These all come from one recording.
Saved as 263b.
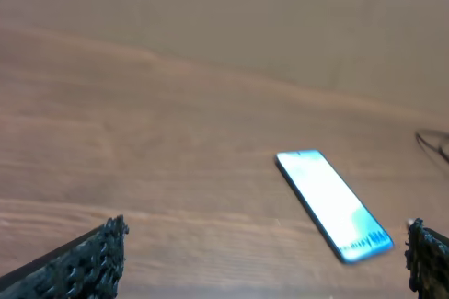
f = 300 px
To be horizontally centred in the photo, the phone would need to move left.
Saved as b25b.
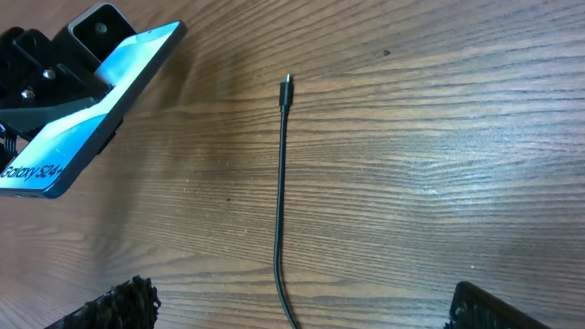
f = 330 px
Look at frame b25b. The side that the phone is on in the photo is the left.
